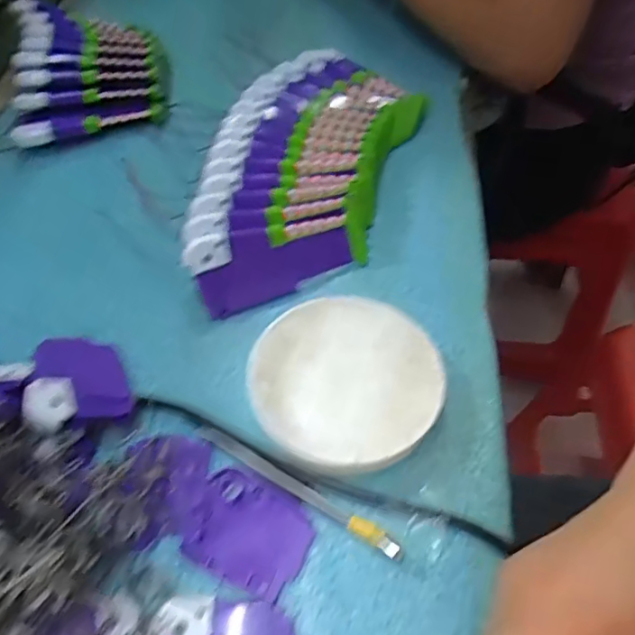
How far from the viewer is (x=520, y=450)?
103.6 centimetres

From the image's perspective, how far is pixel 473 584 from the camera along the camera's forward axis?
0.904 ft

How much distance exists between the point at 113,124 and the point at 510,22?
0.349m

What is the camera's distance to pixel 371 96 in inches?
18.67

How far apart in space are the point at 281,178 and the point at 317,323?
0.113 metres

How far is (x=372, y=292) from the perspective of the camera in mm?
387

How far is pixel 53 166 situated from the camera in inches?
17.71

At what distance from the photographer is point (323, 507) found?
0.292m

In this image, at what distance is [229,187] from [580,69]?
0.423 metres

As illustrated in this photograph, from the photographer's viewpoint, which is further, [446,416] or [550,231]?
[550,231]

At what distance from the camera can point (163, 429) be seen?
0.321 meters

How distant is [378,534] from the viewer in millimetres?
274

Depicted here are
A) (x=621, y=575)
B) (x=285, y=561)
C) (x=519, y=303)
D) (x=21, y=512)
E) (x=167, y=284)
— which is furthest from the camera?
(x=519, y=303)

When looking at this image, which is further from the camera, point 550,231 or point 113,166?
point 550,231

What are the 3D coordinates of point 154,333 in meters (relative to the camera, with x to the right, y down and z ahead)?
(-0.103, 0.010, 0.358)

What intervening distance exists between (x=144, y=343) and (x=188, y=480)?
0.315ft

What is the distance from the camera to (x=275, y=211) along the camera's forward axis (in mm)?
373

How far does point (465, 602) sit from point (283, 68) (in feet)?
1.382

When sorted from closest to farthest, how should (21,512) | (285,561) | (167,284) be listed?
1. (21,512)
2. (285,561)
3. (167,284)

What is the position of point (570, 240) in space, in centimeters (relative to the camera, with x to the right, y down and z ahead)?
(35.9, -10.9, 80.4)

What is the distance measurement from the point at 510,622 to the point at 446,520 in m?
0.096

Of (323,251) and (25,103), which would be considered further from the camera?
(25,103)

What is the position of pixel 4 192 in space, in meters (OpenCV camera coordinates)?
(-0.243, -0.097, 0.440)
